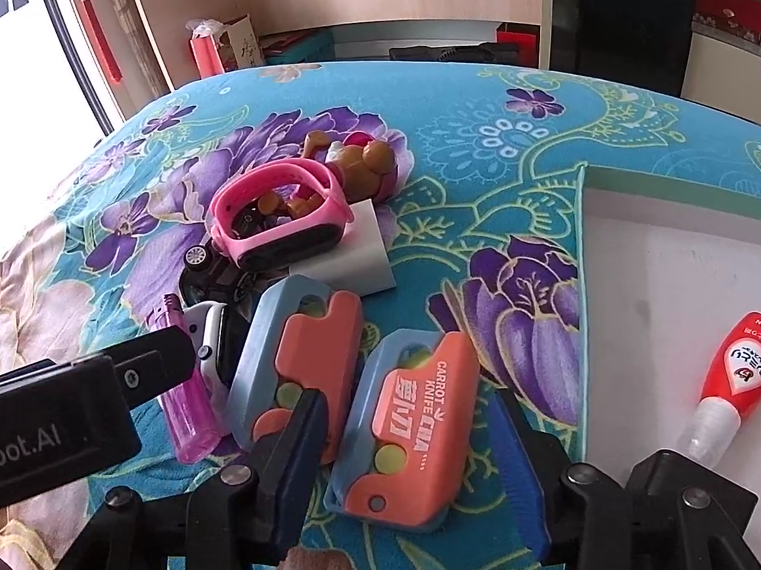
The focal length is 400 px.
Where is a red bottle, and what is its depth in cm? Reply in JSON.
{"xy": [742, 364], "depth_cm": 11.0}
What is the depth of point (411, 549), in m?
0.11
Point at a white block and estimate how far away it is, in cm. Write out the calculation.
Pixel: (356, 266)
Opposite edges: (289, 270), (382, 243)
Size in the image = √((382 - 289)² + (270 - 243)²) = 97 px
Physical size ≈ 4.1 cm
Distance from the camera = focal length · physical size / size in the image = 400 · 4.1 / 97 = 16.9 cm
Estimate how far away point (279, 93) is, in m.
0.34
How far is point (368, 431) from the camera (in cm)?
12.5
